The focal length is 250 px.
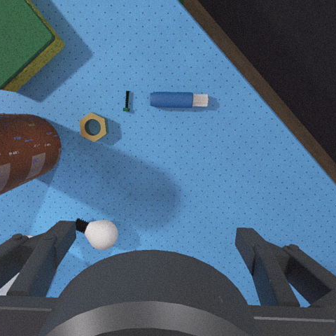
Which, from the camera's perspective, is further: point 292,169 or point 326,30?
point 326,30

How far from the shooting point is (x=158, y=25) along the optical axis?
0.246 meters

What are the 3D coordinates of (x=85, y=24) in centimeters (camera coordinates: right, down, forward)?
(-8.1, -14.0, 24.5)

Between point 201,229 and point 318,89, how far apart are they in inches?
26.67

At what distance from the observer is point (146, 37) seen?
0.813 ft

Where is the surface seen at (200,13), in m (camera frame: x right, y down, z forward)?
(0.118, -0.574, 0.948)

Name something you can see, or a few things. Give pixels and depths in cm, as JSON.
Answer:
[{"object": "bulb", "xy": [99, 232], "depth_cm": 25.7}, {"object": "bolt", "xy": [127, 102], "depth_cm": 25.6}, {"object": "plug", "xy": [177, 99], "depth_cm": 24.7}, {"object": "nut", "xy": [87, 131], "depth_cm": 25.6}, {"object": "sponge", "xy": [0, 38], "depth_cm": 22.0}]

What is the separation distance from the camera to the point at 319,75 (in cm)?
69.8

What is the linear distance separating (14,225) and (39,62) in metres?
0.183

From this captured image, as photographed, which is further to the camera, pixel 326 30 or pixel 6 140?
pixel 326 30

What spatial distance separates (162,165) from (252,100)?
114 mm

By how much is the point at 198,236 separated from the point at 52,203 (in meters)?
0.169

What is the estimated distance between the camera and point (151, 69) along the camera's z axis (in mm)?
254

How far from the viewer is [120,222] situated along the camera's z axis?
286 mm

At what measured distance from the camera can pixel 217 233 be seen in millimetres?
289

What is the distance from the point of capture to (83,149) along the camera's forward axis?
0.269m

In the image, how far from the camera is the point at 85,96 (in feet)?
0.848
